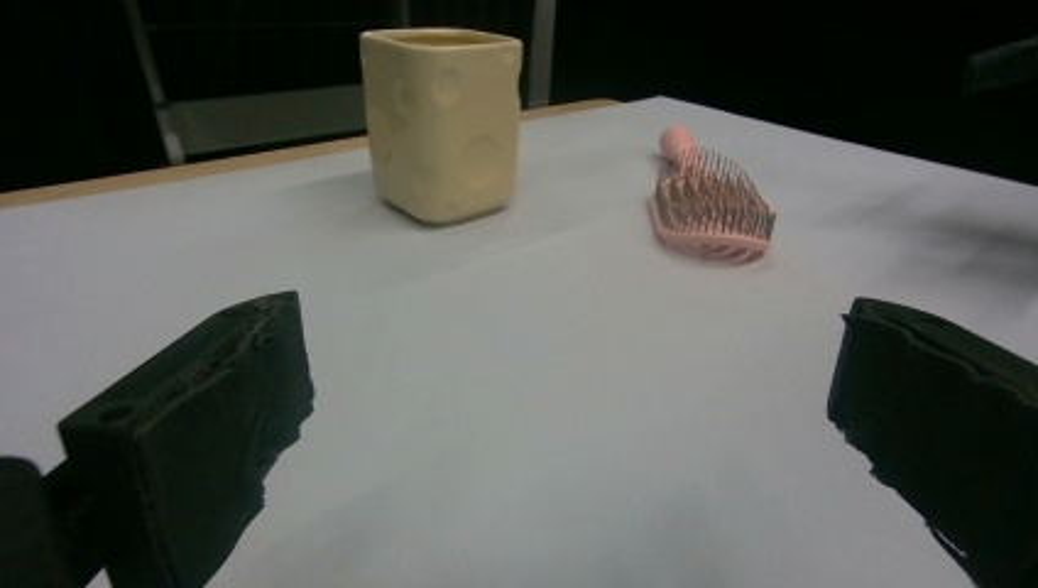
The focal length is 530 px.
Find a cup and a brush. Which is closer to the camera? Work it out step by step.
Cup: pixel (441, 118), depth ≈ 31.0 cm
Brush: pixel (711, 204), depth ≈ 35.5 cm
Comparison: 31.0 < 35.5
Answer: cup
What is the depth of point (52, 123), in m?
1.337
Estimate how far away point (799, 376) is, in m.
0.241
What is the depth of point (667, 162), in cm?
47.7
